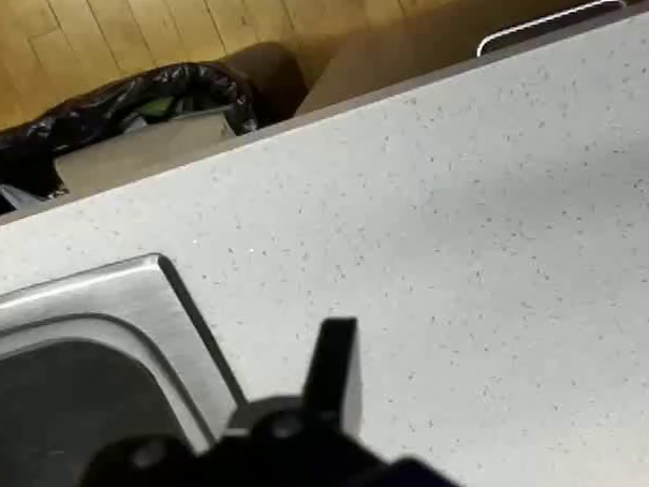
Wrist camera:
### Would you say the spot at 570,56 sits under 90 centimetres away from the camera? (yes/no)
yes

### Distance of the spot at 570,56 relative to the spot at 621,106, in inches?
1.6 inches

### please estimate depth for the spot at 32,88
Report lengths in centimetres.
146.5 centimetres

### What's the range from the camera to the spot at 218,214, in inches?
18.3 inches

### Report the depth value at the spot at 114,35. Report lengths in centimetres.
141.1 centimetres

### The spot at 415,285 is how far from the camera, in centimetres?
46.7 centimetres

